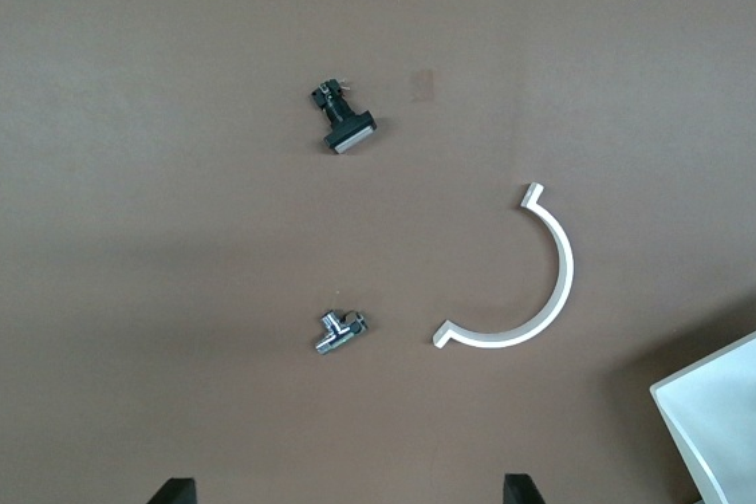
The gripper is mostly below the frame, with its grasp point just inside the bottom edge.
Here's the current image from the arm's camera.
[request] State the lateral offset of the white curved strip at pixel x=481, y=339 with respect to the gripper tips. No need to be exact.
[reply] 11cm to the right
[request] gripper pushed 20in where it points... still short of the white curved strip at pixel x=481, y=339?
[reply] No
